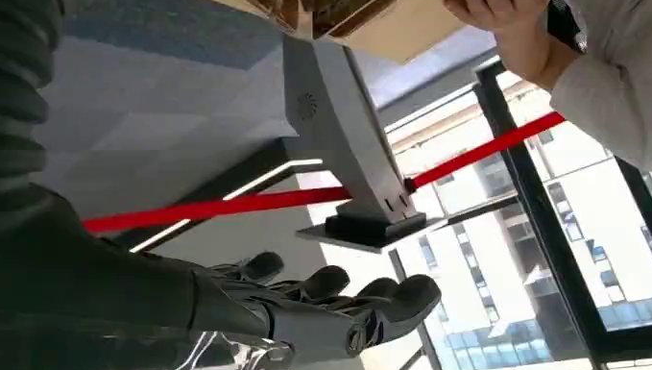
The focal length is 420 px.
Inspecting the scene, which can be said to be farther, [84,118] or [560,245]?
[560,245]

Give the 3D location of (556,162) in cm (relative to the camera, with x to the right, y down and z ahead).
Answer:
(182.9, -17.6, 326.7)

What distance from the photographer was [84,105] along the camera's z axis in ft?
6.133

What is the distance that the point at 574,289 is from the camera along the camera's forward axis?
10.214 feet

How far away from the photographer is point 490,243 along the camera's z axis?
3.625 m

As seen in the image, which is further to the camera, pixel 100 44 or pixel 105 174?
pixel 105 174

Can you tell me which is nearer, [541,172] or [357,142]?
[357,142]

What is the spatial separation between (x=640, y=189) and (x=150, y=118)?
10.714ft

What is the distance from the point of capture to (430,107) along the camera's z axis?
137.86 inches

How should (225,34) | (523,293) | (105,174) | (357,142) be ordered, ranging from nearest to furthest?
(357,142) → (225,34) → (105,174) → (523,293)

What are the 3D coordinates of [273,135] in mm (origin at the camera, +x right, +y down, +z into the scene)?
(-409, -388, 3228)

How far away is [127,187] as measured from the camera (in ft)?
10.271

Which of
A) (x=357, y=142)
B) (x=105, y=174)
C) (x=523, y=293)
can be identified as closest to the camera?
(x=357, y=142)

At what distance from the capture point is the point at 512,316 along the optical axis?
3.544 m

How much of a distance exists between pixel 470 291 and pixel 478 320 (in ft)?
0.859

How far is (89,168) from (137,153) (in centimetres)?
30.2

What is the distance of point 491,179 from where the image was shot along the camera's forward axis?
3.622 meters

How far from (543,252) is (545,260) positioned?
0.735 ft

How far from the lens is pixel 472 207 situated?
12.113ft

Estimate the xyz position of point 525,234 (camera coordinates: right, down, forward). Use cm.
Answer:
(166.8, 41.7, 344.6)

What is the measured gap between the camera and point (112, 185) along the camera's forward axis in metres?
2.960

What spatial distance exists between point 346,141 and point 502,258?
109.09 inches

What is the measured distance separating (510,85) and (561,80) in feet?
10.182
